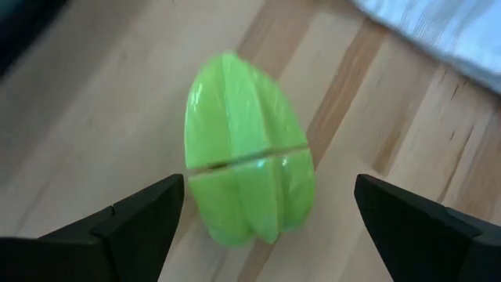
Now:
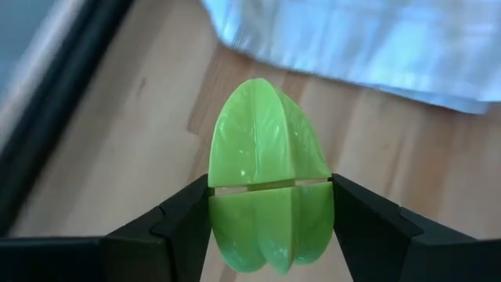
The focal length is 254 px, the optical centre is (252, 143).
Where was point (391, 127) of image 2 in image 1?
[460, 117]
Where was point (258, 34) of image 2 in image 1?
out of view
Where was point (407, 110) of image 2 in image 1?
[479, 103]
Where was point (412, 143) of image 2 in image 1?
[478, 142]
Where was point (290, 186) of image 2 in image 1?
moved
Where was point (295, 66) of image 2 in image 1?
[378, 13]
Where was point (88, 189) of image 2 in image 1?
[72, 104]
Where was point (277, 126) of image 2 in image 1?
moved
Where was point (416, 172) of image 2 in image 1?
[477, 175]
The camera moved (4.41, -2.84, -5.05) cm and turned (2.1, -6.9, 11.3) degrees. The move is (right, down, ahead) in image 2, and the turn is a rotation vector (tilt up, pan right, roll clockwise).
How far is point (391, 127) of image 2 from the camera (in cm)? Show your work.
In image 1: (460, 117)
Lens distortion: small
With the camera's turn undone = (460, 117) rotated by (-2.1, 6.9, -11.3) degrees = (505, 76)
Parallax in x = 505 - 391 = 114 px
Pixels from centre = 505 - 252 = 253 px
Depth = (focal length × move right - pixels from centre × move ahead) / parallax = (254 × 4.41 - 253 × (-5.05)) / 114 = (1120.14 - (-1277.65)) / 114 = 2397.79 / 114 = 21.0 cm
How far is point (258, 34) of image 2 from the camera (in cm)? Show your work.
In image 1: out of view, so can't triangulate
Depth by eye ≈ 18.5 cm
